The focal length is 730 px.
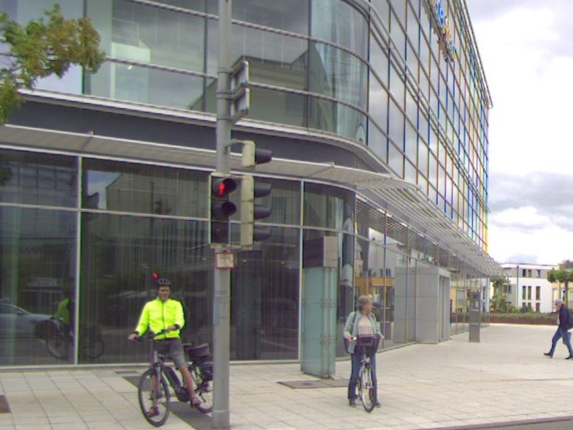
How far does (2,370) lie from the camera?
47.1ft

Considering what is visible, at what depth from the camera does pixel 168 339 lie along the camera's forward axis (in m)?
10.2

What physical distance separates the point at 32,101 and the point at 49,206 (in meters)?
1.94

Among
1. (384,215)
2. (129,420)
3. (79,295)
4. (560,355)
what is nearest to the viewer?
(129,420)

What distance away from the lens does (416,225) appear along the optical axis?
1142 inches

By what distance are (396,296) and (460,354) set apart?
7.81m

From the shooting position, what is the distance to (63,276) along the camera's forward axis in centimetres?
1547

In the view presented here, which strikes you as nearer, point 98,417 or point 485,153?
point 98,417

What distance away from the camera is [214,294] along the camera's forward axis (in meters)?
9.54

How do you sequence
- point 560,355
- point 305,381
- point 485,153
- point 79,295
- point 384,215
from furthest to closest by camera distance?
point 485,153
point 384,215
point 560,355
point 79,295
point 305,381

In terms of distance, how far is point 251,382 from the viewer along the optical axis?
12960mm

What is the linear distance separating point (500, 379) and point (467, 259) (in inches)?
1287

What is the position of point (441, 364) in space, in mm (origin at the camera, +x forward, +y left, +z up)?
(16269, -3551, -3286)

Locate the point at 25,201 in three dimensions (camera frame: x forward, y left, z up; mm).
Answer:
(15130, 4924, 193)

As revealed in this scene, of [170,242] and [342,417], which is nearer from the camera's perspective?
[342,417]

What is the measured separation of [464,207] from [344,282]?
81.0ft

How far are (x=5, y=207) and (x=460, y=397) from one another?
12101 millimetres

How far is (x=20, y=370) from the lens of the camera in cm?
1445

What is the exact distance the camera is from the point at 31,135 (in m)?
14.5

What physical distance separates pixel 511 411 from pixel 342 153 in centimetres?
924

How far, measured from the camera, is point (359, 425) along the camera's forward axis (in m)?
9.34

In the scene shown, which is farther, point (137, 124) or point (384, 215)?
point (384, 215)

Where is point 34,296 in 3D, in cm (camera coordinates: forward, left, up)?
(1517, 485, -159)
